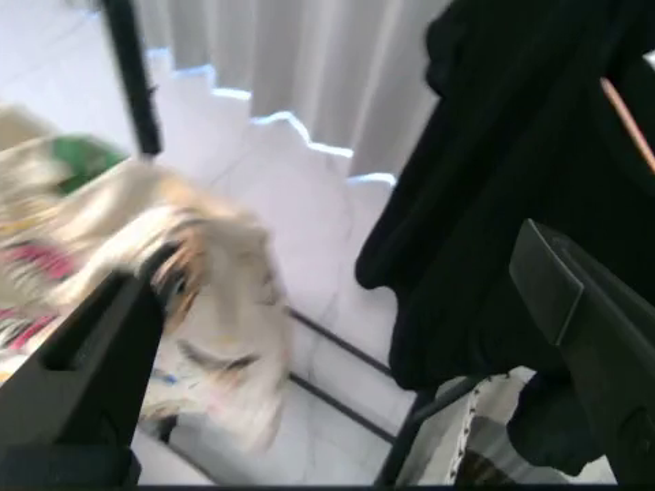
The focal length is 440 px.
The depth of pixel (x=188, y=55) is 60.0 in.
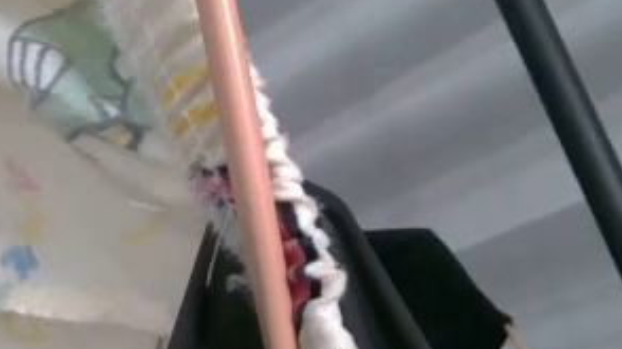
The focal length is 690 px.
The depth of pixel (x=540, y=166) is 39.9 in.
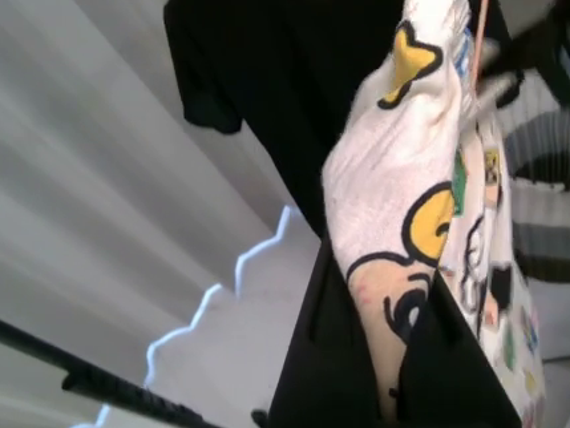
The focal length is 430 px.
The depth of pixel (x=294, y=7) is 23.8 in.
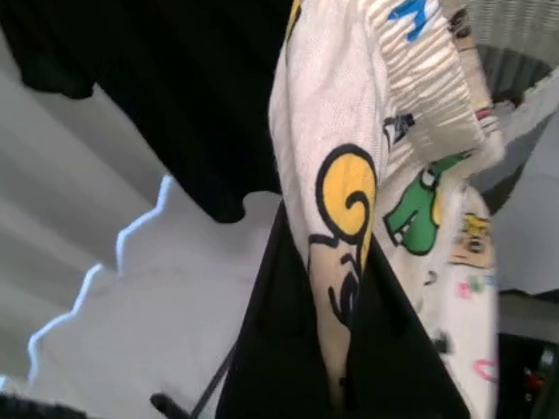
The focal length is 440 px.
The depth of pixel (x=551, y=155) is 44.4 in.
